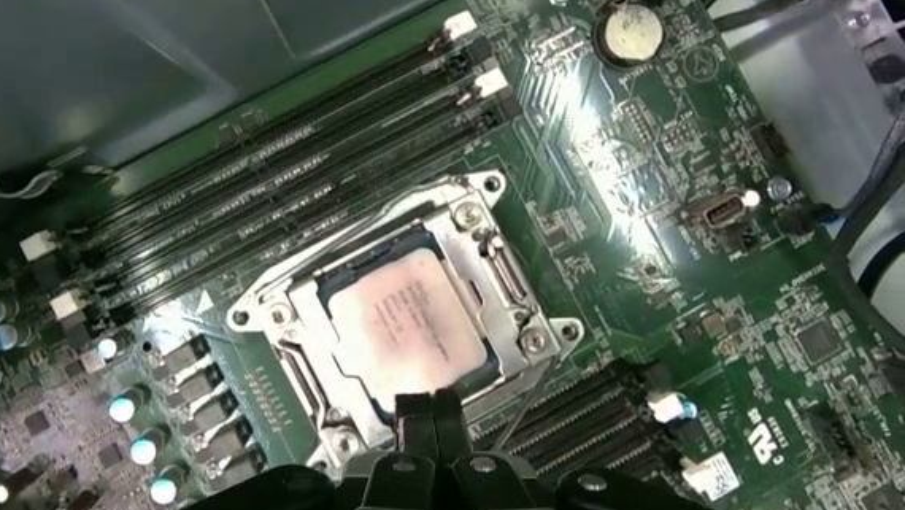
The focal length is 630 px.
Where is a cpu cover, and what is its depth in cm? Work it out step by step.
Location: (305, 299)
Edge pixels: (291, 379), (516, 259)
Size in the image = sqrt((516 - 291)**2 + (379 - 259)**2) = 255 px
Real size ~ 8.3 cm
Depth = focal length * real size / size in the image = 630 * 8.3 / 255 = 20.5 cm
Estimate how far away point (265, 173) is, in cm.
20.8
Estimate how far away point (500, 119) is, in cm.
19.9
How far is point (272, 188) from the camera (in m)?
0.208
